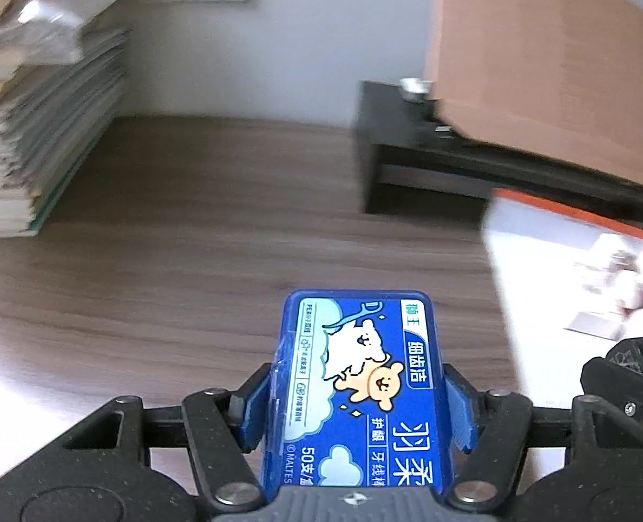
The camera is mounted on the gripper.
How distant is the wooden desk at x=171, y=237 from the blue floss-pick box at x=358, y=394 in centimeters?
29.2 cm
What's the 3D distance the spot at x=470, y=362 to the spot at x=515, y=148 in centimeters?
22.5 cm
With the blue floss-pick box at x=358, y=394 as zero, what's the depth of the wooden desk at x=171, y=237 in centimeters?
23.9 cm
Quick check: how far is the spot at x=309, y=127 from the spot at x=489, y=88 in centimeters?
24.6 cm
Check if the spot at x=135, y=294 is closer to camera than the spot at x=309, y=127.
yes
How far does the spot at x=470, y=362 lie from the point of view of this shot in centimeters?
29.5 cm
